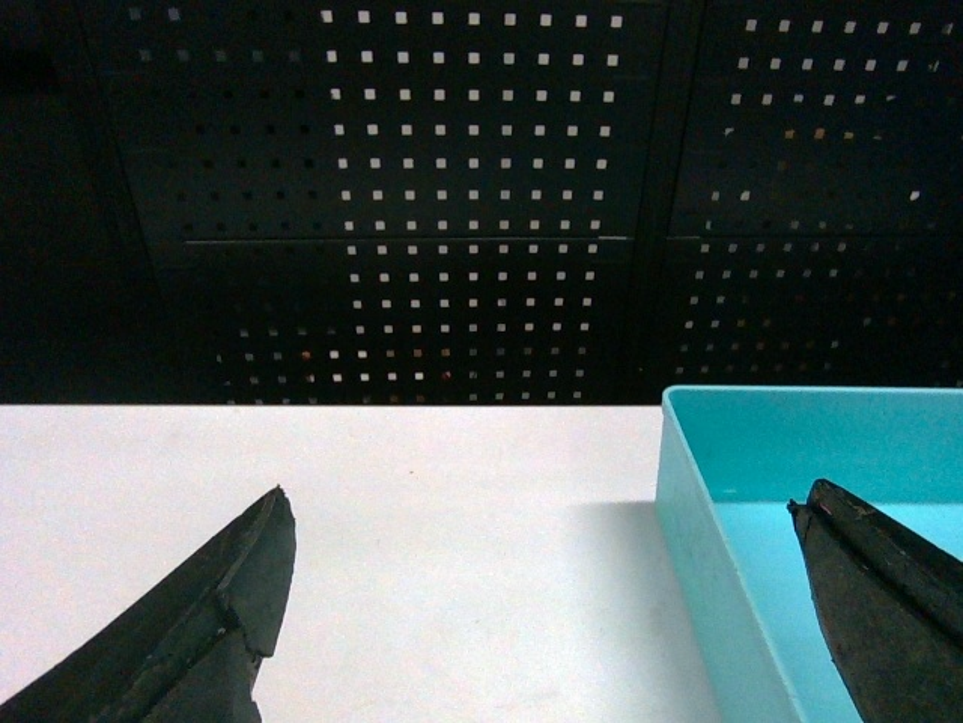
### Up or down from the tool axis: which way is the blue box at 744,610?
down

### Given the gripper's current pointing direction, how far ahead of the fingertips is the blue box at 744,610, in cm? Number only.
10.4

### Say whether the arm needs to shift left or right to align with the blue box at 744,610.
right

